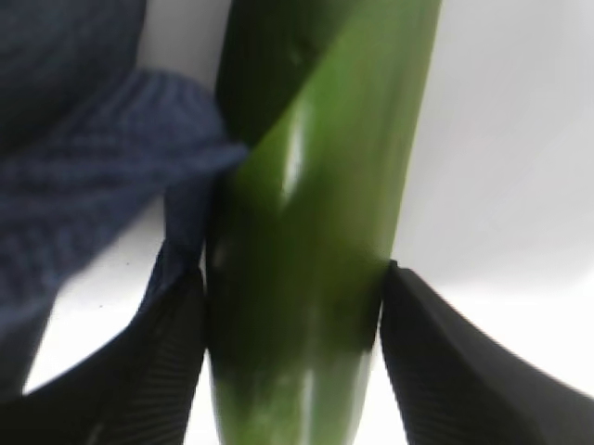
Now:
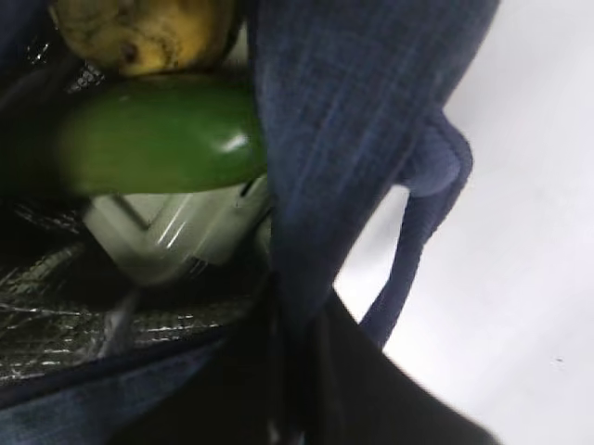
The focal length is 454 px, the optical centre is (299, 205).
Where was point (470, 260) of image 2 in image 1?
out of view
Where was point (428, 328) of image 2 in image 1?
out of view
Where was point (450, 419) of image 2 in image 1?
on the gripper
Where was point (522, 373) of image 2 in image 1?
out of view
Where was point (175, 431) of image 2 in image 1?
on the gripper
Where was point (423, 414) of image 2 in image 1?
on the gripper
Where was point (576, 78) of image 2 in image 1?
out of view
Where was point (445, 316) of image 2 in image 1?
out of view
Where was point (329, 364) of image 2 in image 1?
on the gripper
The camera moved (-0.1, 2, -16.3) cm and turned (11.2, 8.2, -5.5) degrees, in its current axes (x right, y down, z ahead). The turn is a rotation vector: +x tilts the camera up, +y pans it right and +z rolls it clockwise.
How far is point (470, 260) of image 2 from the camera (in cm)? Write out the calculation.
In image 1: out of view, so can't triangulate
Estimated depth ≈ 28.8 cm
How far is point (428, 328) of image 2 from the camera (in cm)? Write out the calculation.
In image 1: out of view, so can't triangulate
Estimated depth ≈ 29.3 cm
